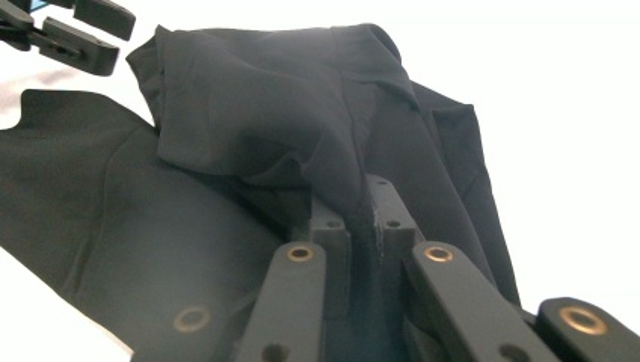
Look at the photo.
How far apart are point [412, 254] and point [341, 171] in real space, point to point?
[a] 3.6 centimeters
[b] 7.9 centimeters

a

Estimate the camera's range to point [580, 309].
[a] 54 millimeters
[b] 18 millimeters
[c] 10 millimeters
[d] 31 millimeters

a

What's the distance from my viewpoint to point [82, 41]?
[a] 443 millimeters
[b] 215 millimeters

b

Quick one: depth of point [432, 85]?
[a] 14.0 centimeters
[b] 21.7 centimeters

b

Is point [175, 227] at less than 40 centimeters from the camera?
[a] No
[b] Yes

b

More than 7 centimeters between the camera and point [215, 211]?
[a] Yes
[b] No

a

